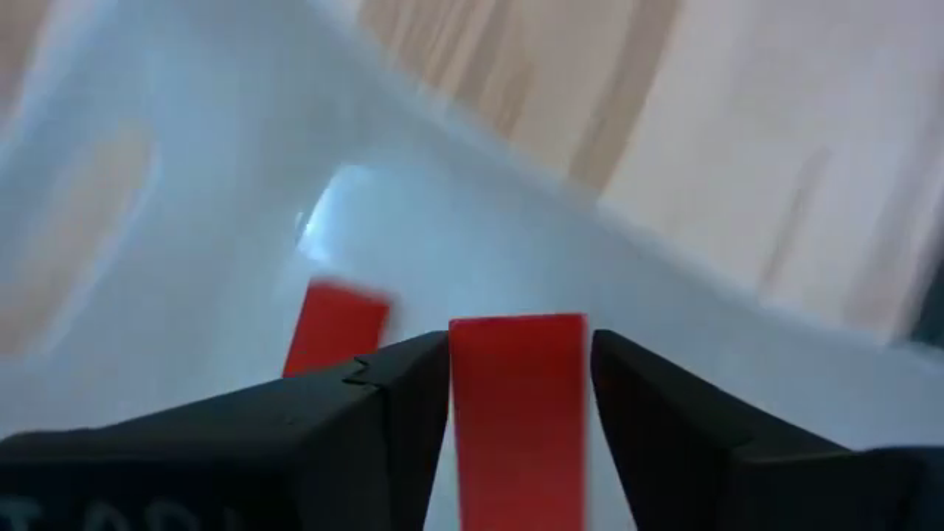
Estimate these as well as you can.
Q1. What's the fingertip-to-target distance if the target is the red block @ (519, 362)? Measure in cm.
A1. approximately 1.2 cm

